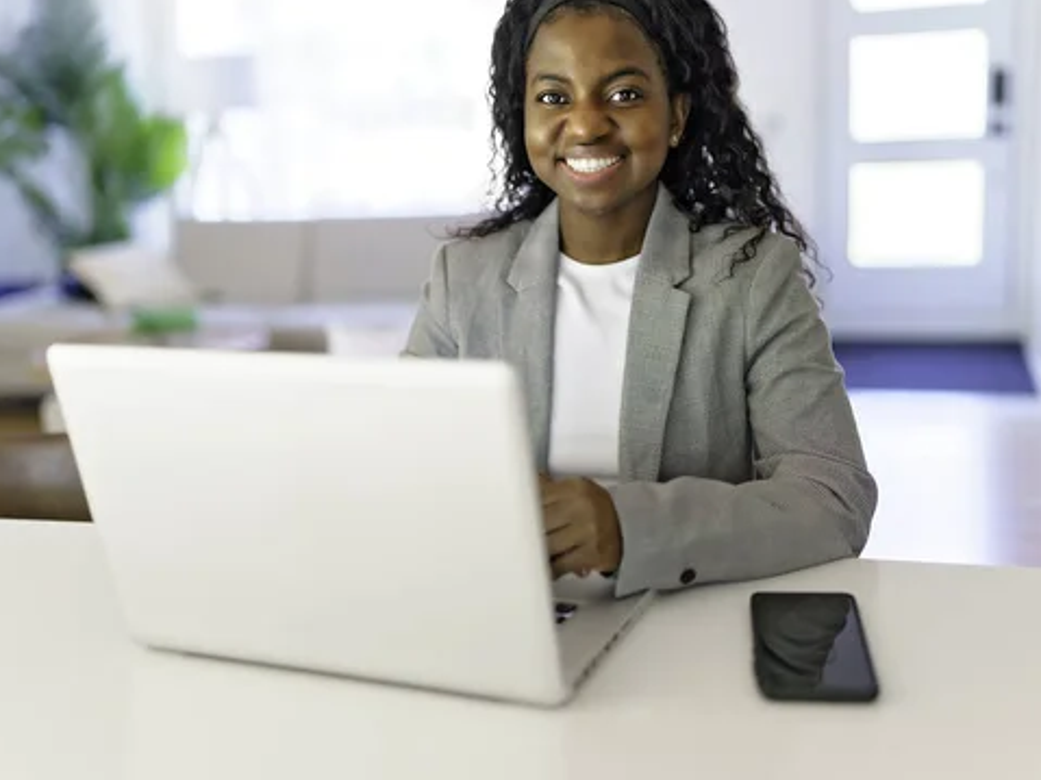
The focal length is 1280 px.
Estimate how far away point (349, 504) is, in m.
0.839
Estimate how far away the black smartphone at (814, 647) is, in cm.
93.0
